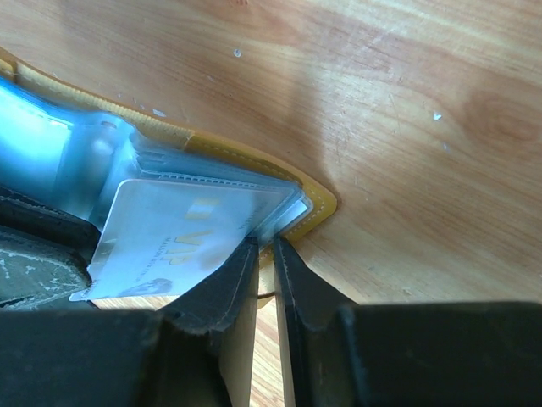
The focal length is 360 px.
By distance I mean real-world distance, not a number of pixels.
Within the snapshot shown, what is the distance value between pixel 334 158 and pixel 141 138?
6.2 cm

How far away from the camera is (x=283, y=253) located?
0.121 metres

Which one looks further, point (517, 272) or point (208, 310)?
point (517, 272)

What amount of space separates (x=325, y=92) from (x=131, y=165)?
0.063 m

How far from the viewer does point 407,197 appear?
0.113 meters

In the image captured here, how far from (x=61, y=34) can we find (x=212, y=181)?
0.420ft

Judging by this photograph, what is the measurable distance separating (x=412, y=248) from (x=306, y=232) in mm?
40

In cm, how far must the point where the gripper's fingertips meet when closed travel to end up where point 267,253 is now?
0.6

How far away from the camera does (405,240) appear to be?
120 mm

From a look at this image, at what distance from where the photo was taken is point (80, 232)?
109 millimetres

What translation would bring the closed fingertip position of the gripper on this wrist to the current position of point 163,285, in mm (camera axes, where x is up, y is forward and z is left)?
(-17, 1, 38)

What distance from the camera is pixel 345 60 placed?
10.6cm

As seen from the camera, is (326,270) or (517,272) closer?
(517,272)

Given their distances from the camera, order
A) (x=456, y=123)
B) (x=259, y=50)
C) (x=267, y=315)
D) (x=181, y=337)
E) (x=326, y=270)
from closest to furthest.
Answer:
(x=181, y=337), (x=456, y=123), (x=259, y=50), (x=326, y=270), (x=267, y=315)

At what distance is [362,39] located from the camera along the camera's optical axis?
10.1 cm

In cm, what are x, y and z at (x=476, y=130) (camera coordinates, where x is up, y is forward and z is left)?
(1.9, 9.5, -5.4)

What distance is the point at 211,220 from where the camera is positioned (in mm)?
131

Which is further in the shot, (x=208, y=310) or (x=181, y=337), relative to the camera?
(x=208, y=310)

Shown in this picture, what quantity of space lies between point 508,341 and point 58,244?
0.356ft

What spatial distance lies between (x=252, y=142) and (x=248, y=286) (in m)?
0.060

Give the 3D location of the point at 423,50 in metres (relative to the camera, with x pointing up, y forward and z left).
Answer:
(0.040, 0.094, -0.039)

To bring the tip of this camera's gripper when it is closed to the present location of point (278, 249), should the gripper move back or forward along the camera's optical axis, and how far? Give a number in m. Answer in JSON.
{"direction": "back", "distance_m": 0.022}

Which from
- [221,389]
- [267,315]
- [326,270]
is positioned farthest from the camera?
[267,315]

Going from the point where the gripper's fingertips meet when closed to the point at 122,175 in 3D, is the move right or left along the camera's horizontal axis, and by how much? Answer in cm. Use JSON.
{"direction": "left", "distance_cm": 3.9}

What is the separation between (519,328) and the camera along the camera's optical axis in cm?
3.3

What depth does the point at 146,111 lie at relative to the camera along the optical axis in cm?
16.6

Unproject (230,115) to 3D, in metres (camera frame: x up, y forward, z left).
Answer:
(0.033, 0.139, 0.015)
